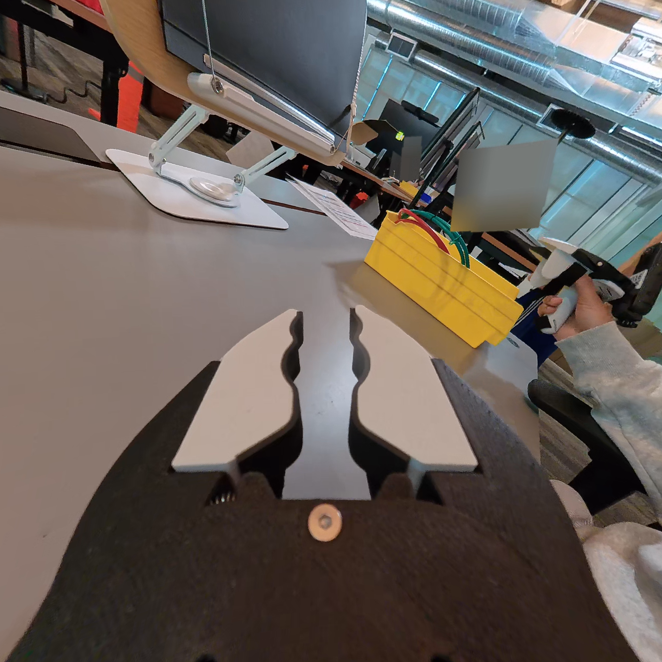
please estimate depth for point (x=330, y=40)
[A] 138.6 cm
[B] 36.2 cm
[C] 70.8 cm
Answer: B
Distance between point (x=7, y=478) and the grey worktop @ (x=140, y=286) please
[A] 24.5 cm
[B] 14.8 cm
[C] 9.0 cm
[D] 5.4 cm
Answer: B
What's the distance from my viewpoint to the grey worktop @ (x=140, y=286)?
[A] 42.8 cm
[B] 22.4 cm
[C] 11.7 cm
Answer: B
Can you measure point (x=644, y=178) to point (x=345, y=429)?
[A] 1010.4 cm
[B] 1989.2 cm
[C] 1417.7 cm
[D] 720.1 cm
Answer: D
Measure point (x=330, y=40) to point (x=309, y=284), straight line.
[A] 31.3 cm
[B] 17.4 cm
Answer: A
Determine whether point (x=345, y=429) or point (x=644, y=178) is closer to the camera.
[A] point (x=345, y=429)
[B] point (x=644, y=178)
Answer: A
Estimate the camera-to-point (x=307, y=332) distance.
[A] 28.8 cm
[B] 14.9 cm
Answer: A
